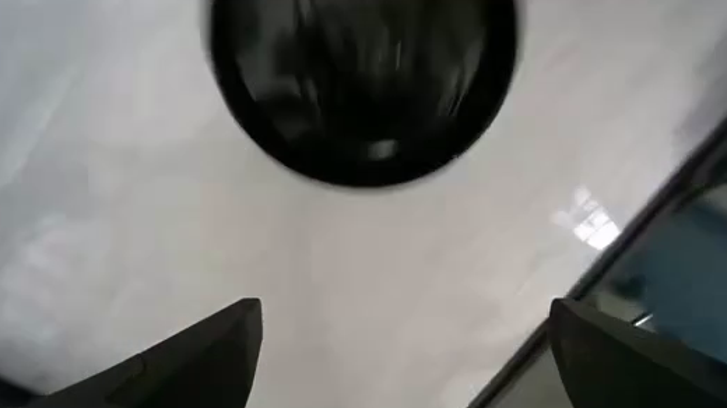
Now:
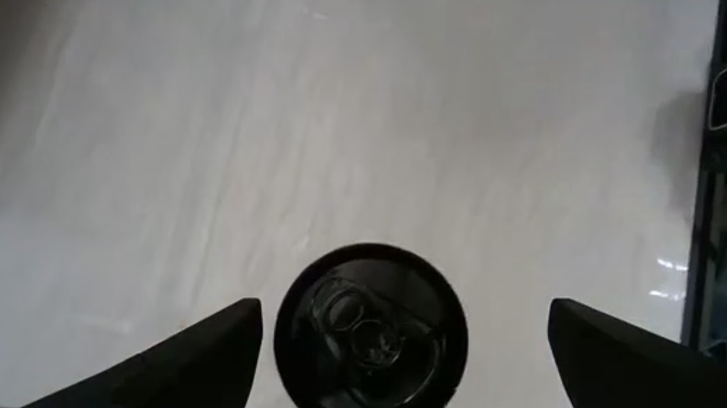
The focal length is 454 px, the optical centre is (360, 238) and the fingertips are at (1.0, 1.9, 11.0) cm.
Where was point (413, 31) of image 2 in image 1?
out of view
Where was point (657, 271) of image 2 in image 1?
[624, 187]
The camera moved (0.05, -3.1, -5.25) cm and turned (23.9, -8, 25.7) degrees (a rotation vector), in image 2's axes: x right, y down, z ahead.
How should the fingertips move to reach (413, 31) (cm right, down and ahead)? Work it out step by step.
Same point in image 1: out of view, so can't triangulate
Depth by eye: about 31.2 cm
Right of the camera = (x - centre x) * depth / focal length = (413 - 360) * 31.2 / 454 = 3.6 cm
Down from the camera = (y - centre y) * depth / focal length = (31 - 238) * 31.2 / 454 = -14.2 cm
Offset = (right, down, depth) - fingertips = (3.6, -14.2, 31.2) - (1.0, 1.9, 11.0) = (2.6, -16.1, 20.2) cm
Between the fingers? no
